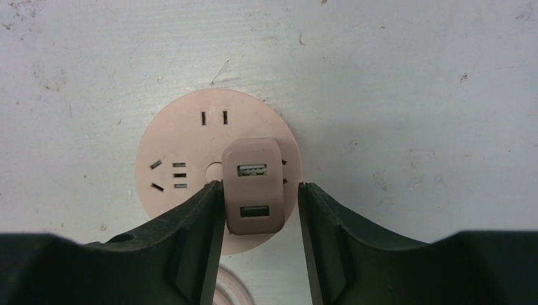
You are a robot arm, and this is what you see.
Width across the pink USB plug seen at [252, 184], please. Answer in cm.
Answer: around 2.8 centimetres
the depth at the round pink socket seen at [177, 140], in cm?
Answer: around 16.2 centimetres
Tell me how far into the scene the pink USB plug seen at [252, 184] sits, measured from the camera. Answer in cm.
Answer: around 13.1 centimetres
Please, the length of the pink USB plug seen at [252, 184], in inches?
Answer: around 1.8 inches
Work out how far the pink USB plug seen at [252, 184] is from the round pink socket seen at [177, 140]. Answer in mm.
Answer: around 59 millimetres
